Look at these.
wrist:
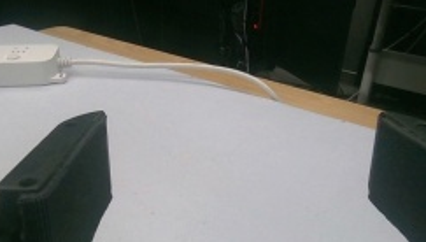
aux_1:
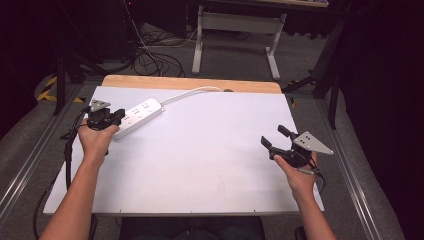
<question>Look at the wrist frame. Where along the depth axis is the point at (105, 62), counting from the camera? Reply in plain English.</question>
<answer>It's about 0.48 meters away.</answer>
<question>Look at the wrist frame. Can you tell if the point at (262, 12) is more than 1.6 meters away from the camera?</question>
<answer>Yes.</answer>
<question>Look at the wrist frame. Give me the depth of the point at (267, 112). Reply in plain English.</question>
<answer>Somewhere near 0.42 meters.</answer>
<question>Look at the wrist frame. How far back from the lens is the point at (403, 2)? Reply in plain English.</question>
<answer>That's 1.88 meters.</answer>
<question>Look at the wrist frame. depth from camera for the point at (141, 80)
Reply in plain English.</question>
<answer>It's roughly 0.48 meters from the lens.</answer>
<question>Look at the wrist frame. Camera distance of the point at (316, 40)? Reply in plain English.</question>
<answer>It's 2.12 meters away.</answer>
